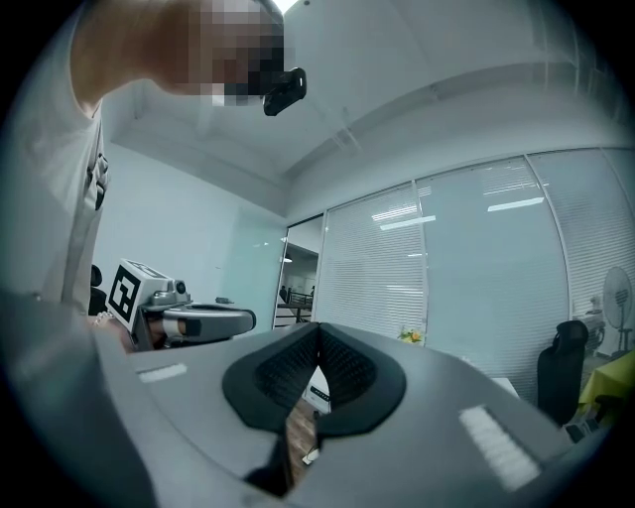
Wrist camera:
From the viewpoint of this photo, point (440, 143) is 1.03 meters away.
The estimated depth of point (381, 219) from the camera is 1.35 meters.
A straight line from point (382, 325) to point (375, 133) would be 2.28 meters long.
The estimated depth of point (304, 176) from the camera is 2.62 meters.
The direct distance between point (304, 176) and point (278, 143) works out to 0.75 meters.
